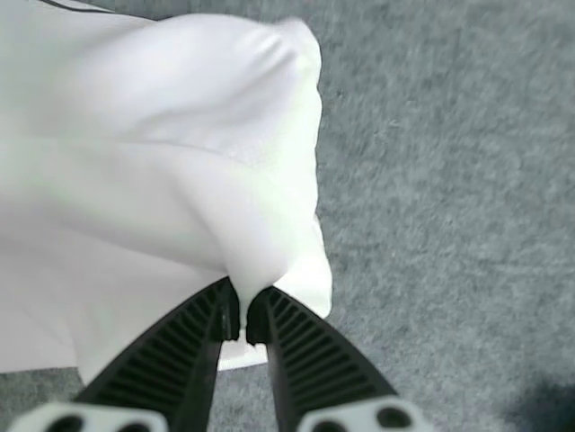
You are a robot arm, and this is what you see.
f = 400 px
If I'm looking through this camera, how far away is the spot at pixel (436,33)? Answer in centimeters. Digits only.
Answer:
23.3
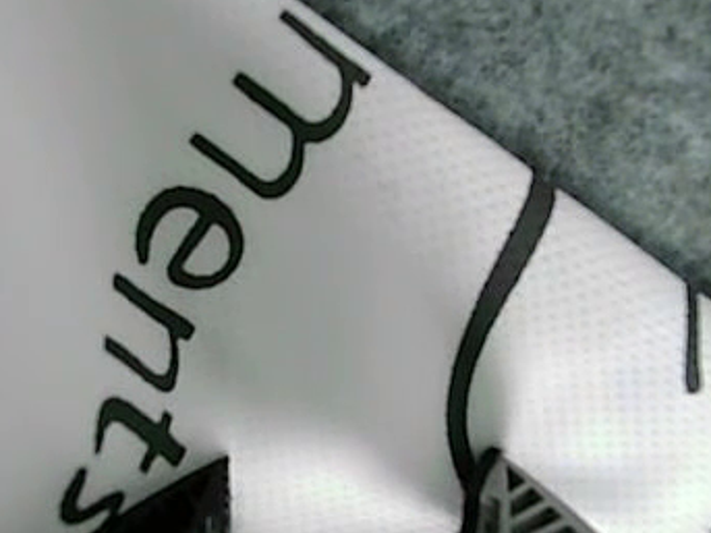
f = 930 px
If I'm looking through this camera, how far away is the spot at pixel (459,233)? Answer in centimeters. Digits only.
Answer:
13.6
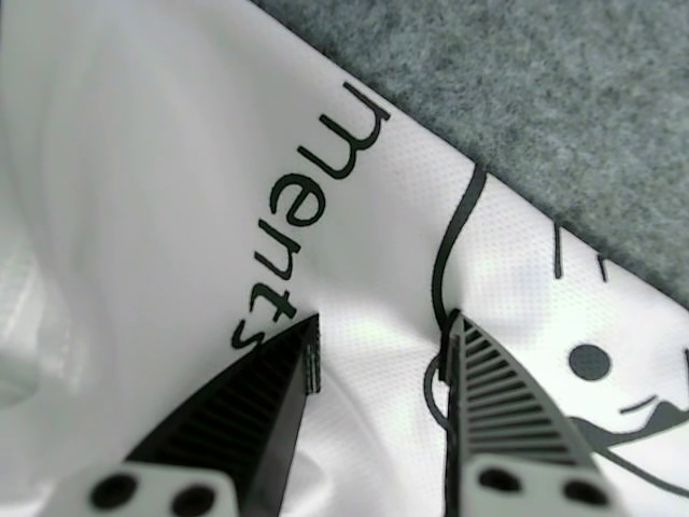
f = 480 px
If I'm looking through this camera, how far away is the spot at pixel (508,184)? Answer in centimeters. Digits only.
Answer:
12.0
